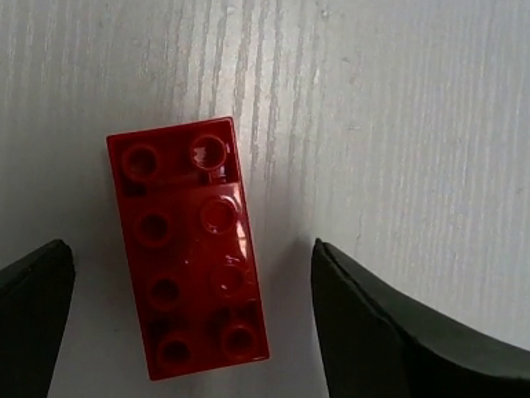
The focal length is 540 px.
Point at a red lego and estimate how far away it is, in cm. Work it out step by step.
Position in the image: (175, 172)
Opposite edges: (169, 129), (208, 369)
Size in the image = √((208 − 169)² + (369 − 129)²) = 243 px
True size ≈ 6.1 cm
Distance from the camera = focal length × true size ÷ size in the image = 540 × 6.1 ÷ 243 = 13.6 cm
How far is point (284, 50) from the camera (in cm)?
15.0
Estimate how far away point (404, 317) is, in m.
0.09
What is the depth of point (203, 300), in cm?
13.5
